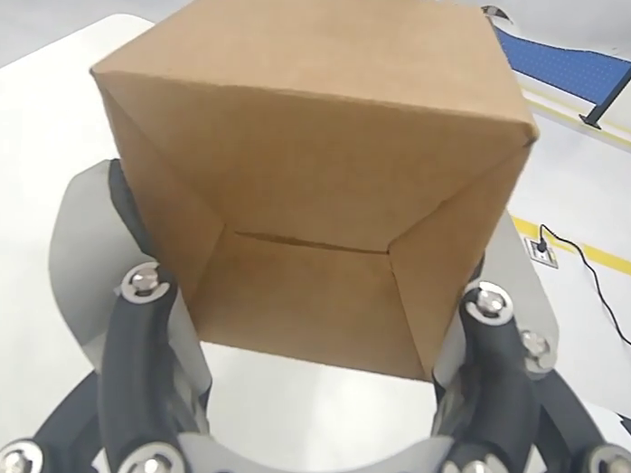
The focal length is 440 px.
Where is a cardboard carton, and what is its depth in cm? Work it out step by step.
Position in the image: (324, 151)
Edge pixels: (115, 137), (505, 202)
Size in pixels = sqrt((505 - 115)^2 + (202 - 137)^2) = 395 px
Actual size: about 8.2 cm
Depth = focal length * actual size / size in pixels = 440 * 8.2 / 395 = 9.1 cm
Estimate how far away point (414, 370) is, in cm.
11.9
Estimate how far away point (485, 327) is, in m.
0.084
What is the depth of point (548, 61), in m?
2.888
